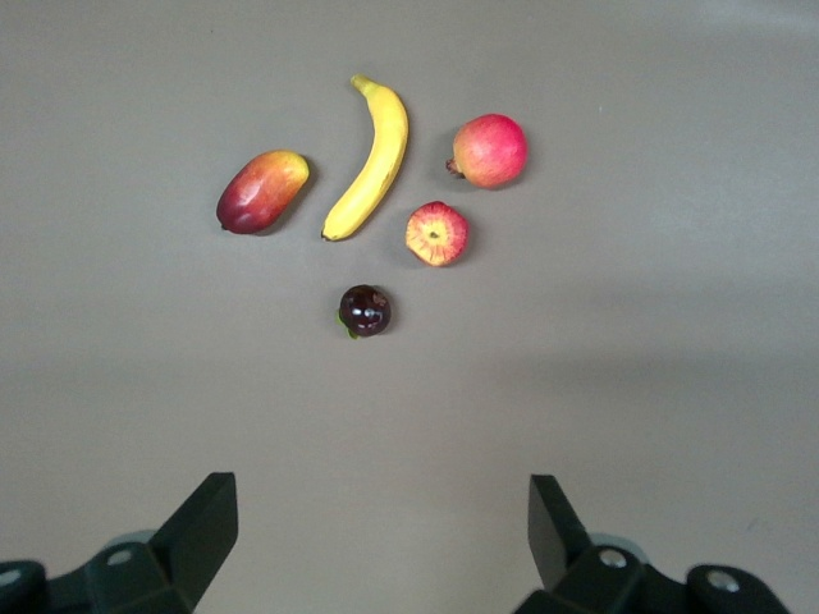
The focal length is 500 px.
How far should the red-and-yellow mango-like fruit at [262, 188] move left/right, up/down and forward/back, in the camera's frame, to reach where the banana at [365, 192] is? [meters]
Answer:
right by 0.115 m; down by 0.005 m; back by 0.001 m
Would you say the red-and-yellow mango-like fruit at [262, 188] is wider than 0.03 m? Reply YES or NO.
Answer:
YES
